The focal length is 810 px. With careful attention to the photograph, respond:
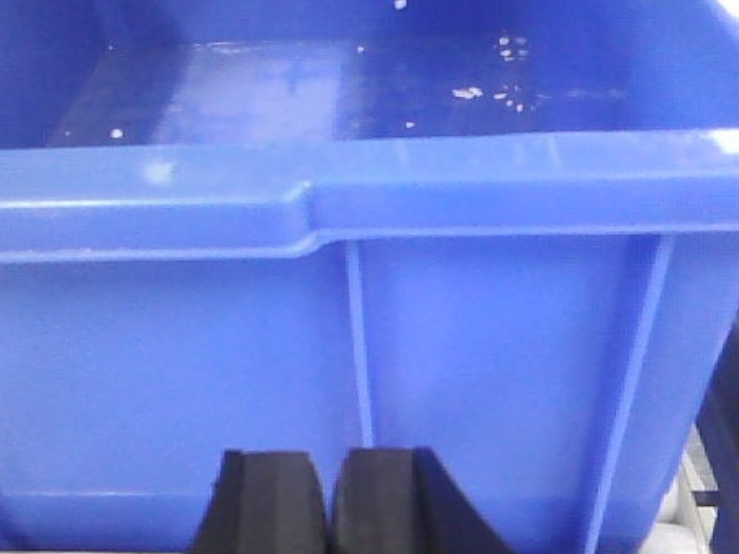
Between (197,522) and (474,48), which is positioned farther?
(474,48)

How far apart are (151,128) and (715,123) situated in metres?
0.398

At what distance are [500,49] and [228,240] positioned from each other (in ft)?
1.563

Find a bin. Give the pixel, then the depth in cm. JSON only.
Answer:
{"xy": [297, 315], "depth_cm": 20.6}

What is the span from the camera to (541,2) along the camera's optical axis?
1.730 ft

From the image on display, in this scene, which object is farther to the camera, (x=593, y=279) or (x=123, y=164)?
(x=593, y=279)

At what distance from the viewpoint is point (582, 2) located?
40.1 cm

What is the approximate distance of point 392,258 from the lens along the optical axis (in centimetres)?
19.4

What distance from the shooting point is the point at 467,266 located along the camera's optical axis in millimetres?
197

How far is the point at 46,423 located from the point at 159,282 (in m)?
0.072

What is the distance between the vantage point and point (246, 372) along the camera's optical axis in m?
0.220

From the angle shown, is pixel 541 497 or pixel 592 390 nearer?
pixel 592 390

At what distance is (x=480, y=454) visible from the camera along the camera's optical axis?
9.56 inches

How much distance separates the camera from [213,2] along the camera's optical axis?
0.608 metres

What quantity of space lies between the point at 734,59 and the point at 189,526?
0.213 metres

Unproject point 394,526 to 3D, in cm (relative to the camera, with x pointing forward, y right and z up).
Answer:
(9.4, 0.3, -2.9)

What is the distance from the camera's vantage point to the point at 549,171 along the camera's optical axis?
6.55 inches

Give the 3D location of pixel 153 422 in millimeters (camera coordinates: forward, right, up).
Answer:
(235, -63, -43)
